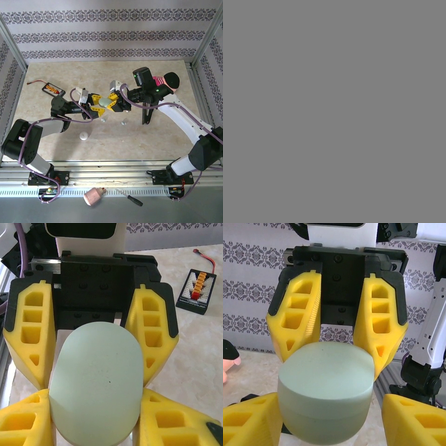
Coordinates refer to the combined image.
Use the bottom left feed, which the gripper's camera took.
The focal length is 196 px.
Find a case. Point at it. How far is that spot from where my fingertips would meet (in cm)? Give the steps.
Where the fingertips would meet: pixel (89, 402), depth ≈ 9.3 cm
Case: pixel (96, 381), depth ≈ 8.2 cm
Ahead = object depth - fingertip depth = 8.2 - 9.3 = -1.1 cm
Right of the fingertips ≈ 0.3 cm
Down from the fingertips ≈ -1.3 cm
Straight-line distance = √(ahead² + right² + down²) = √((-1.1)² + 0.3² + (-1.3)²) = 1.7 cm
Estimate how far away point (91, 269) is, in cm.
14.1
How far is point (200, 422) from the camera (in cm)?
6.3
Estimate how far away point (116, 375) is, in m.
0.084
